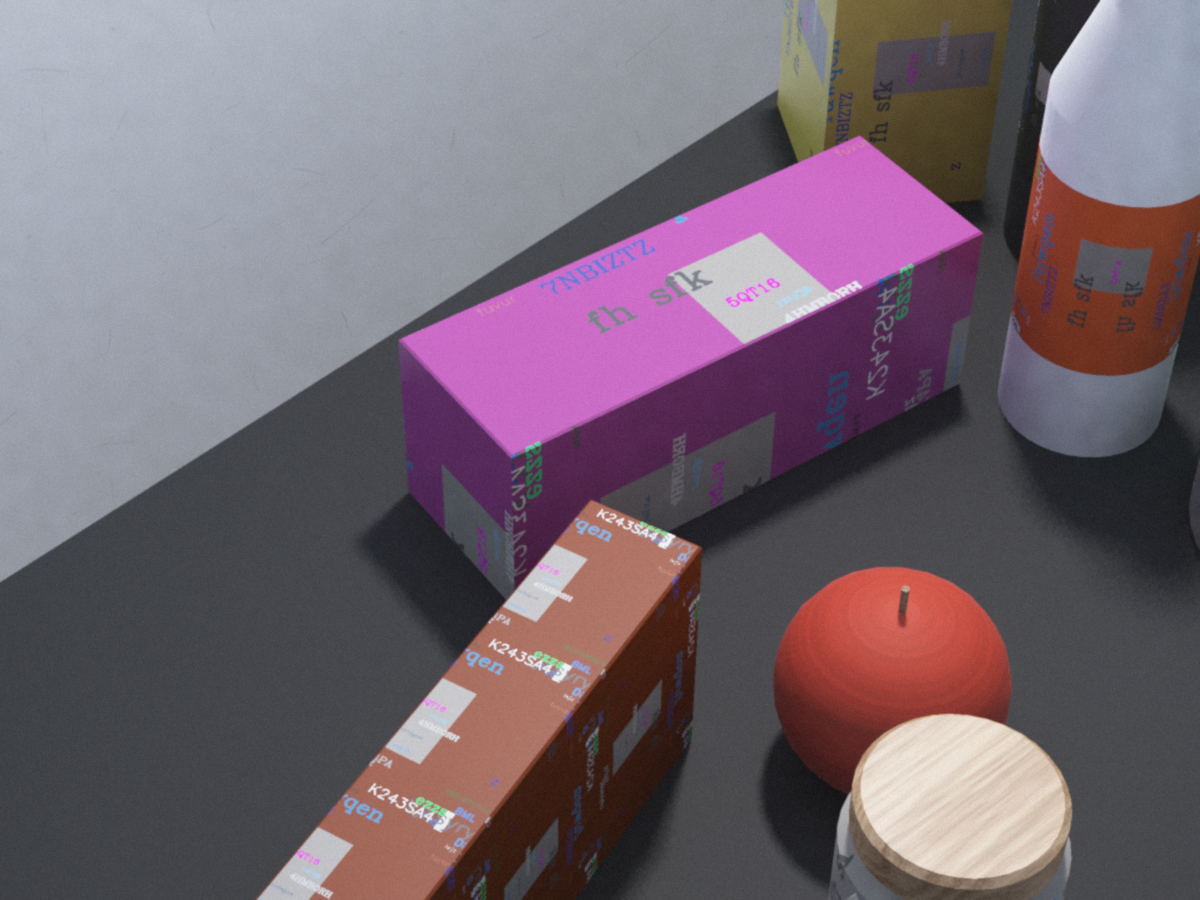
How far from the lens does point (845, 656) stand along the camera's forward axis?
726 millimetres

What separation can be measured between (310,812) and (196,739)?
4.9 cm

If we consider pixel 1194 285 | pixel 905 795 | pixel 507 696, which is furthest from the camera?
pixel 1194 285

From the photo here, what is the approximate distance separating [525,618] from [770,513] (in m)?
0.179

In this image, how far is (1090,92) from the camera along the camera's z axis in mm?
782

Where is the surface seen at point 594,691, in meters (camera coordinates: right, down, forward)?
(-0.002, 0.068, 0.682)

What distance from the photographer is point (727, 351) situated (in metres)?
0.806

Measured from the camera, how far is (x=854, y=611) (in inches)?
28.90

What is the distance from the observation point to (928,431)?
885mm

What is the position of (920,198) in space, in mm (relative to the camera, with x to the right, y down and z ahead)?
(114, -90, 865)

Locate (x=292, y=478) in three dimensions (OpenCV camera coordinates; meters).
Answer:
(-0.109, 0.010, 0.865)

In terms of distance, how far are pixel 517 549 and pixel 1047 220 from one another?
21.1 cm

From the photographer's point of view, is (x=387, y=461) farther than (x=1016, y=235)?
No

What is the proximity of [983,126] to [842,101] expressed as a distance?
61 millimetres

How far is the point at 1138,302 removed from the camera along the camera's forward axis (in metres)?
0.825

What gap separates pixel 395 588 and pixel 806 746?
6.50 inches

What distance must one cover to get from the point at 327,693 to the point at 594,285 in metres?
0.165

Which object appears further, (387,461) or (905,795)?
(387,461)

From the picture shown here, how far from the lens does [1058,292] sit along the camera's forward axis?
0.833 metres

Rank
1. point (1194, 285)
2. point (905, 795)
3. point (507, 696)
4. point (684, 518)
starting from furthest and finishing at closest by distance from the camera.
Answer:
point (1194, 285) > point (684, 518) > point (507, 696) > point (905, 795)

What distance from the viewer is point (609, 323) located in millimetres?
816

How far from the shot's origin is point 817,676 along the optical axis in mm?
730

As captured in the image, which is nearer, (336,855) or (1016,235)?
(336,855)
